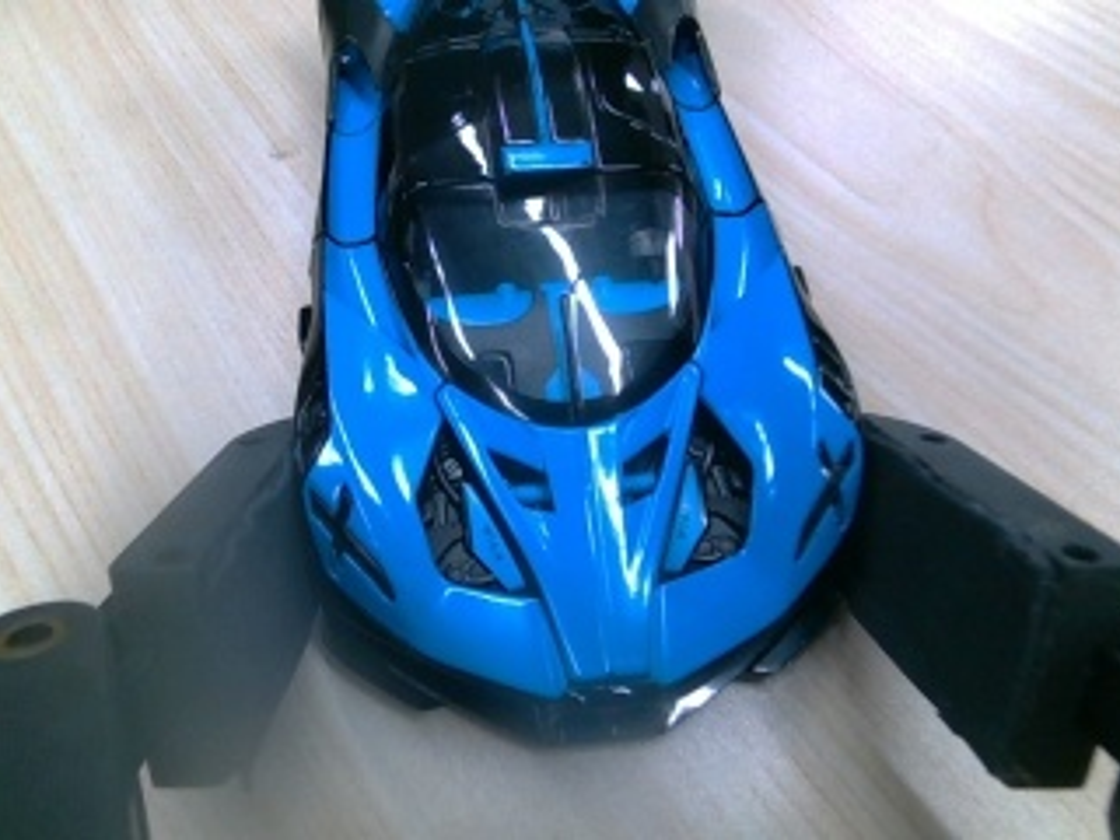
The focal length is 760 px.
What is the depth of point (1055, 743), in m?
0.06
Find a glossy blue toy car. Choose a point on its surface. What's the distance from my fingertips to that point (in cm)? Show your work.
Where the fingertips would meet: pixel (573, 463), depth ≈ 11.2 cm
Glossy blue toy car: pixel (579, 435), depth ≈ 8.9 cm
Ahead = object depth - fingertip depth = 8.9 - 11.2 = -2.3 cm
Right of the fingertips ≈ -0.1 cm
Down from the fingertips ≈ -0.5 cm
Straight-line distance = √(ahead² + right² + down²) = √((-2.3)² + (-0.1)² + (-0.5)²) = 2.4 cm
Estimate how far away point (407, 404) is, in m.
0.09
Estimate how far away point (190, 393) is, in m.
0.12
